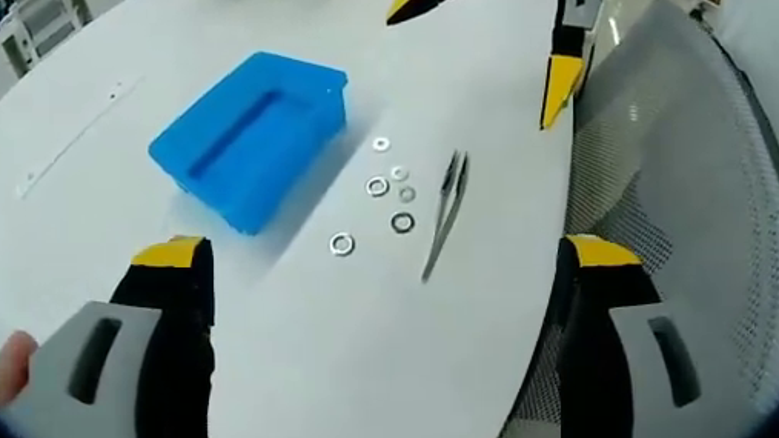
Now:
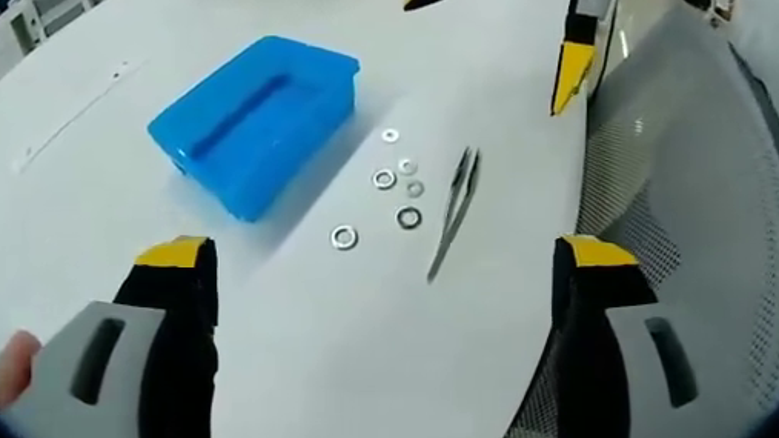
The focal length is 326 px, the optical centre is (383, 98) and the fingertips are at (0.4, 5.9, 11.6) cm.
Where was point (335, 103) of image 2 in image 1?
[327, 116]
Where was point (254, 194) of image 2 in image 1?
[254, 208]
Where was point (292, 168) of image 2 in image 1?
[289, 181]
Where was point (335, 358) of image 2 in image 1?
[338, 358]
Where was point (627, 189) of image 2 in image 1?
[616, 183]
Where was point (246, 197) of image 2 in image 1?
[247, 212]
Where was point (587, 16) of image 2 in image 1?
[574, 27]
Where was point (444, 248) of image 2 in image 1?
[436, 250]
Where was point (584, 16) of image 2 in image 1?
[571, 27]
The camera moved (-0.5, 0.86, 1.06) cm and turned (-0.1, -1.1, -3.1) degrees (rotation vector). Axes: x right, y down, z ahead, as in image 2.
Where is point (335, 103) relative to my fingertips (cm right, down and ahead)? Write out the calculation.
Match in image 1: (327, 116)
Lens distortion: small
With the camera's turn undone = (327, 116) rotated by (0.1, 1.1, 3.1) degrees = (333, 112)
Parallax in y = 112 - 103 = 9 px, too small to triangulate
Depth by eye ≈ 28.1 cm
Right of the camera = (x - centre x) * depth / focal length = (335 - 383) * 28.1 / 326 = -4.1 cm
Down from the camera = (y - centre y) * depth / focal length = (103 - 98) * 28.1 / 326 = 0.4 cm
Offset = (right, down, depth) - fingertips = (-4.1, 0.4, 28.1) - (0.4, 5.9, 11.6) = (-4.5, -5.5, 16.5) cm
If I closed now, would that point be between the fingertips? no
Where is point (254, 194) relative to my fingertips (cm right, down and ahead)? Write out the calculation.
Match in image 1: (254, 208)
Lens distortion: too large to triangulate
Depth by eye ≈ 21.2 cm
Right of the camera ≈ -9.2 cm
Down from the camera ≈ 6.9 cm
Offset = (right, down, depth) - fingertips = (-9.2, 6.9, 21.2) - (0.4, 5.9, 11.6) = (-9.6, 1.0, 9.6) cm
If I closed now, would that point be between the fingertips? no
